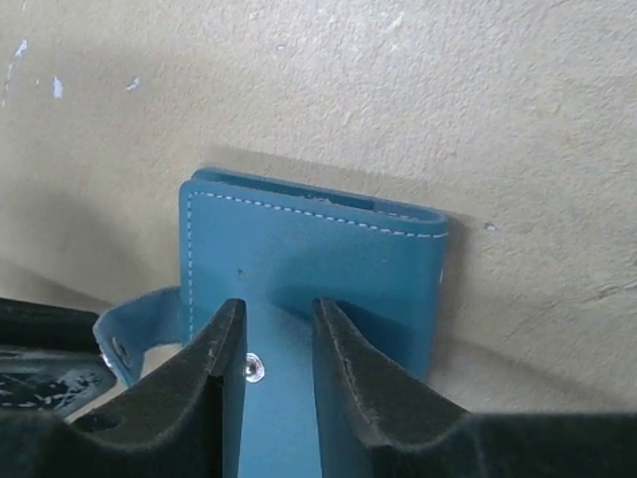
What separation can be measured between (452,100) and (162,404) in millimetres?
95

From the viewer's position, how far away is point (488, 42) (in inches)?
5.11

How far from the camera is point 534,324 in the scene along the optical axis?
0.465ft

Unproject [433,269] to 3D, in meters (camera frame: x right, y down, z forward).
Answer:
(0.027, 0.007, 0.142)

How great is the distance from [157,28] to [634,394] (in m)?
0.159

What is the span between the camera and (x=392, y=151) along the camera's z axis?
14.7cm

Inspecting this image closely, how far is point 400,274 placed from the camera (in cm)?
14.1

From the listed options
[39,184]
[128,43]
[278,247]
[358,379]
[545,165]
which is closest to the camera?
[358,379]

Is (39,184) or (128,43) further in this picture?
(39,184)

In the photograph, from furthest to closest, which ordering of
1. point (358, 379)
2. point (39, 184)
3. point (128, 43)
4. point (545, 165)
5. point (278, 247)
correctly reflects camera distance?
point (39, 184) > point (128, 43) > point (278, 247) > point (545, 165) > point (358, 379)

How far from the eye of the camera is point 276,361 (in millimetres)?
162

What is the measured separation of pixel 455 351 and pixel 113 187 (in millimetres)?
125

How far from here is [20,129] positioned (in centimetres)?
21.4

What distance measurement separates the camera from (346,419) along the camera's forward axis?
0.077m

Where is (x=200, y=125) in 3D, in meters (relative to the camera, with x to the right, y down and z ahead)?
(-0.036, -0.034, 0.173)

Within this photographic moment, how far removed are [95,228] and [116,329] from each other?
0.184 ft

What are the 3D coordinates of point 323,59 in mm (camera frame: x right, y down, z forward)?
(1, -45, 149)

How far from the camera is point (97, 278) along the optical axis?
0.708 feet

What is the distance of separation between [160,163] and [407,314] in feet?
0.308

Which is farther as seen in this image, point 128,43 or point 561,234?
point 128,43

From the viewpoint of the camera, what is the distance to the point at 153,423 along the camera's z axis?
71mm

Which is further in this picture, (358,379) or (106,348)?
(106,348)

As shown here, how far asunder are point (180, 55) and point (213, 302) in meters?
0.073
